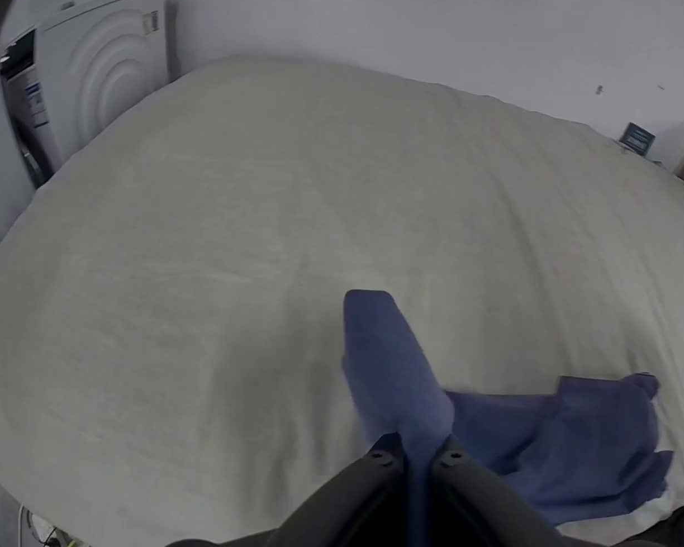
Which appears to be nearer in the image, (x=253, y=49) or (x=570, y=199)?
(x=570, y=199)

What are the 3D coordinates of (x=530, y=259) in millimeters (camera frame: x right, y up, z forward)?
(255, 23, 380)

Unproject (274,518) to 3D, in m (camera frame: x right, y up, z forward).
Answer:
(-0.065, -0.185, 0.198)

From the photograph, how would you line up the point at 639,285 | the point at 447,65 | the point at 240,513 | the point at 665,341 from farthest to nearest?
the point at 447,65
the point at 639,285
the point at 665,341
the point at 240,513

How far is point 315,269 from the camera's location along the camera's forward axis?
34.9 centimetres

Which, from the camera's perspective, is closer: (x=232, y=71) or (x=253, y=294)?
(x=253, y=294)

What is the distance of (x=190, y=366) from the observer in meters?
0.27

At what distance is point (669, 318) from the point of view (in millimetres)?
328

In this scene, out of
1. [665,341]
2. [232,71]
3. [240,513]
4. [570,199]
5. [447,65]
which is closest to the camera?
[240,513]

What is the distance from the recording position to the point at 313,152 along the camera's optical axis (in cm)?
49.9

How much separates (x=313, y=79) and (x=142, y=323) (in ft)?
2.45

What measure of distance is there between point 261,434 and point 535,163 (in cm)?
69.5

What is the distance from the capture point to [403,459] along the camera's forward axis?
8.6 cm

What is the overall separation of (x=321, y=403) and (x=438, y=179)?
37.9 centimetres

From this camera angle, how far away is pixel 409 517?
0.07m

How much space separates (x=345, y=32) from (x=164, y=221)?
0.92 metres

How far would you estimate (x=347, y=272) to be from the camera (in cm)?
34.9

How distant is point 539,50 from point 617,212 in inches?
27.86

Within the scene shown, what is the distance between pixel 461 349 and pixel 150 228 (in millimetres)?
411

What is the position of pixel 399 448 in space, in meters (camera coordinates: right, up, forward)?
(0.016, -0.056, 0.091)

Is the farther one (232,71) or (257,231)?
(232,71)

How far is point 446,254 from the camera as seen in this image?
1.229 ft

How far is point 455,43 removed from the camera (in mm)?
845
